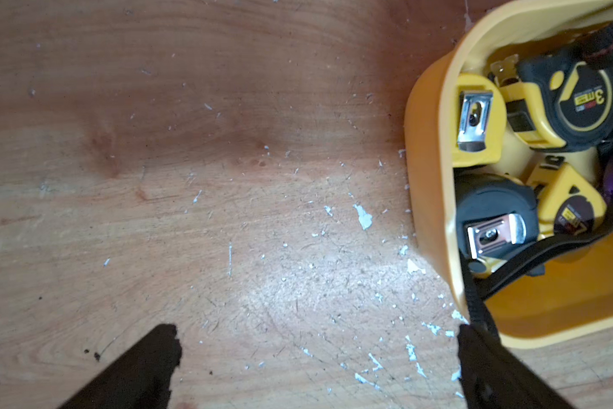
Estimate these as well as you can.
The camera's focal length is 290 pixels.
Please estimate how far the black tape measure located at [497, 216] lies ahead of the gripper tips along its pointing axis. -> about 2.9 inches
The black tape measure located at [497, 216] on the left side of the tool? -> no
